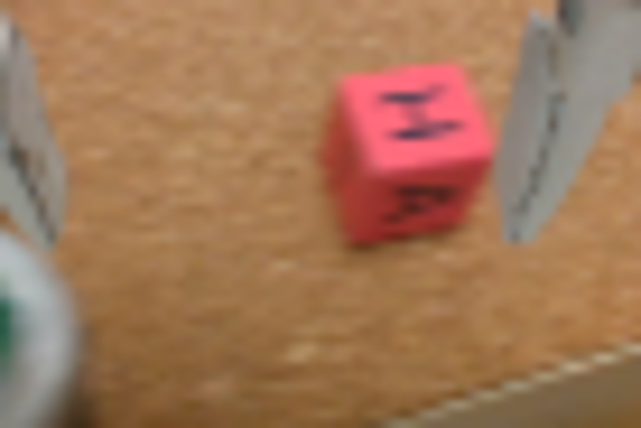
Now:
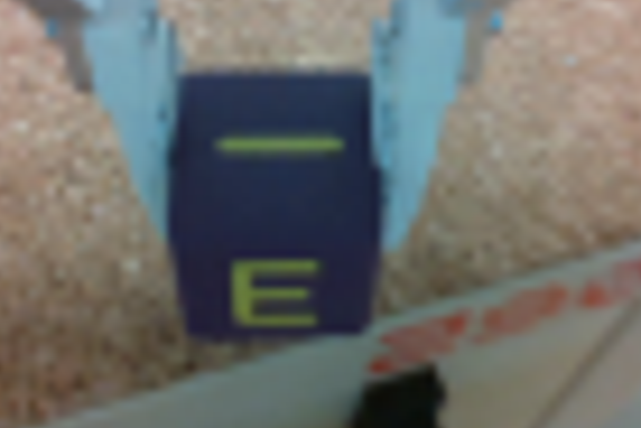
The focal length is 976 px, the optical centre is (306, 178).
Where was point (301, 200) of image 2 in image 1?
out of view
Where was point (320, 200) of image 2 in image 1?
out of view
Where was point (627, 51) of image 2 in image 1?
out of view
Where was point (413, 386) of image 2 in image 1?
out of view
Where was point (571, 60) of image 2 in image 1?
out of view
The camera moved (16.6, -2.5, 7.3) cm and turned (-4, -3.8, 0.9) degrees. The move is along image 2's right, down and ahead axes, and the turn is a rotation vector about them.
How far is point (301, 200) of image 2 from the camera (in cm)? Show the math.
Same point in image 1: out of view, so can't triangulate
Depth: about 17.8 cm
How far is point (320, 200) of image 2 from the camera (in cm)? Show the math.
Same point in image 1: out of view, so can't triangulate
Depth: about 17.9 cm
